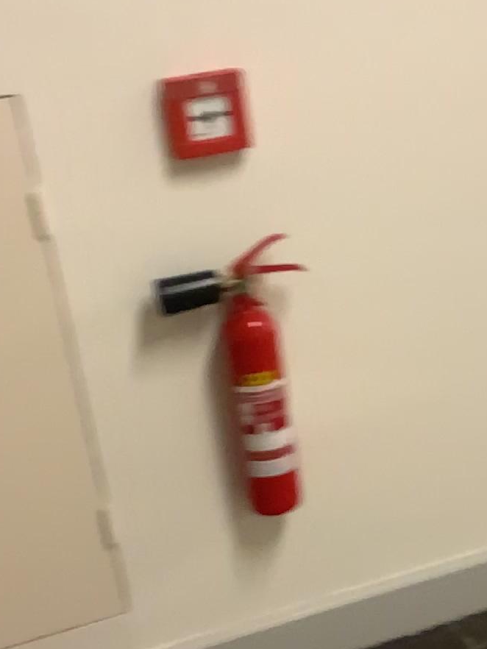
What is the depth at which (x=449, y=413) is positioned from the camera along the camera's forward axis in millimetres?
2369

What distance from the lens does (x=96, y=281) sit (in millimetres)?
2090

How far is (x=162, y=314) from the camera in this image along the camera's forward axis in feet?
7.03

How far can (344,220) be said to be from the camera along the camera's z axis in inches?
86.4

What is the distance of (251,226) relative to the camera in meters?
2.15

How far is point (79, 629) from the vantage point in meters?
2.27

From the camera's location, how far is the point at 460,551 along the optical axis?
2.46 metres

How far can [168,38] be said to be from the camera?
2.01m

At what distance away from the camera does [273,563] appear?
7.71 feet

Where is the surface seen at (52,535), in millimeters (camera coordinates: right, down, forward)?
(-353, 390, 2202)

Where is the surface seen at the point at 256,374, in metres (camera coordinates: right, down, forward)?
(0.02, 0.09, 2.14)

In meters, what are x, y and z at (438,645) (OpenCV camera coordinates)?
(0.40, 0.67, 2.40)
